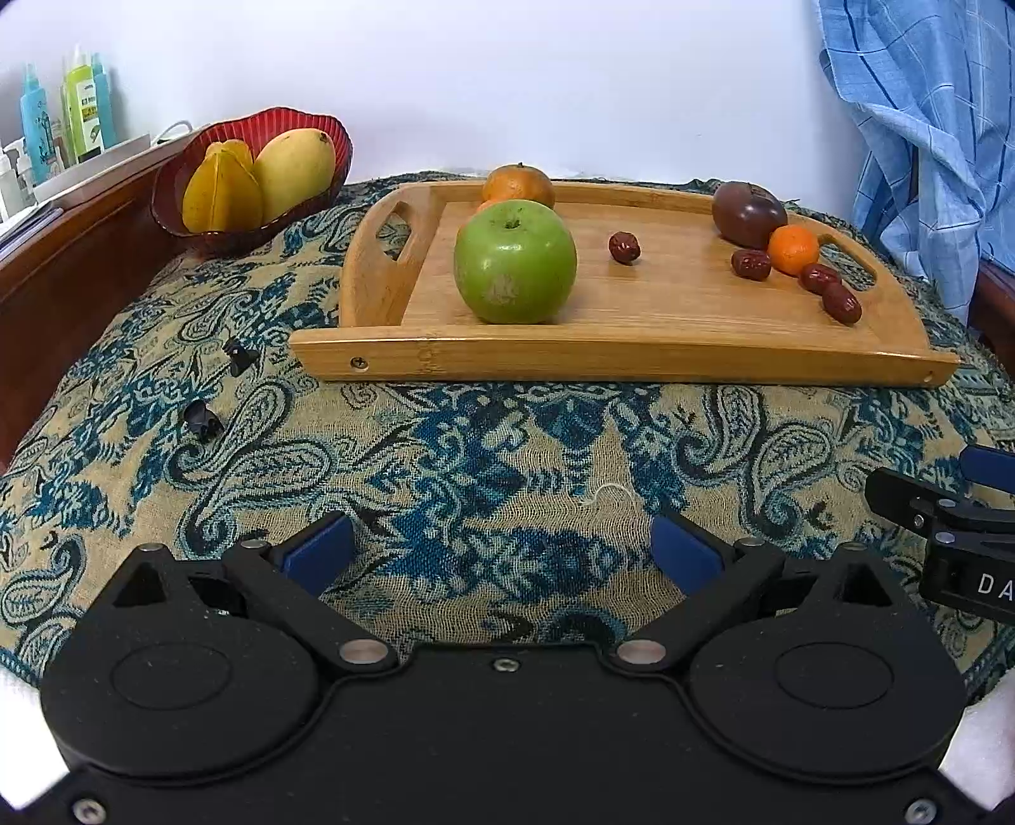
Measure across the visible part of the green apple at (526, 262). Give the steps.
True size ≈ 5.6 cm
Endpoints: (453, 262), (577, 262)
Apparent size = 577 - 453 = 124 px
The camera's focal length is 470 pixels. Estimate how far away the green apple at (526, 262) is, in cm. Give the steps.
Depth = focal length · true size / apparent size = 470 · 5.6 / 124 = 21.2 cm
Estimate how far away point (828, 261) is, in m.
0.30
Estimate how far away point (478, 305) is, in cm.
21.0
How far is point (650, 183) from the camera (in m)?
0.55
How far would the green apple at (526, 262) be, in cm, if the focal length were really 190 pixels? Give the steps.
Depth = focal length · true size / apparent size = 190 · 5.6 / 124 = 8.6 cm
